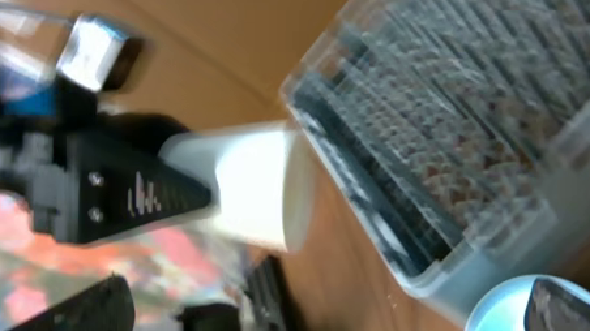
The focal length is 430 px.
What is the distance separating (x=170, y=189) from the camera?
9.44 inches

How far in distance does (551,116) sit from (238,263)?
2.905ft

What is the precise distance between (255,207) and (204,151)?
54mm

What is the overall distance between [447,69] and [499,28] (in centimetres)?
8.5

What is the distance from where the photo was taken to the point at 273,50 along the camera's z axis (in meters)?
0.89

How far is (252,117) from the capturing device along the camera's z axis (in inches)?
37.93

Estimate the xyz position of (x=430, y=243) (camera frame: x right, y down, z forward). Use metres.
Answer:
(0.151, 0.087, 0.464)

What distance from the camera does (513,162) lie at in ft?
1.43

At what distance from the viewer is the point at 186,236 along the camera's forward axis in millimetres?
1082

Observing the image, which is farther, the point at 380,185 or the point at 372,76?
the point at 372,76

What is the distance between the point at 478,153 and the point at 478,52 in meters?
0.16

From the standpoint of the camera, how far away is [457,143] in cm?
50.5

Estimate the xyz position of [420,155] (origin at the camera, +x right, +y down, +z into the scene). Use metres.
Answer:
(0.164, -0.013, 0.541)

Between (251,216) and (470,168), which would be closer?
(251,216)

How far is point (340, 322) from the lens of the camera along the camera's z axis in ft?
1.75

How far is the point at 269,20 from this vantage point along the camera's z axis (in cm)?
86.1

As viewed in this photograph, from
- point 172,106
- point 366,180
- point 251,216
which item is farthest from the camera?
point 172,106

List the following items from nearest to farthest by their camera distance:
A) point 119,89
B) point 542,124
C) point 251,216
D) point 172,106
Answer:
point 251,216
point 119,89
point 542,124
point 172,106

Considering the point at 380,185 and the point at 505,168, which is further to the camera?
the point at 380,185

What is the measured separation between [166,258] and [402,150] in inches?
29.73

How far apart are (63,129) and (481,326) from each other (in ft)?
1.12

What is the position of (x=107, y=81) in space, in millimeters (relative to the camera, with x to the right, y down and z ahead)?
(-112, -51, 261)

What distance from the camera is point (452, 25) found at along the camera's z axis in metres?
0.61
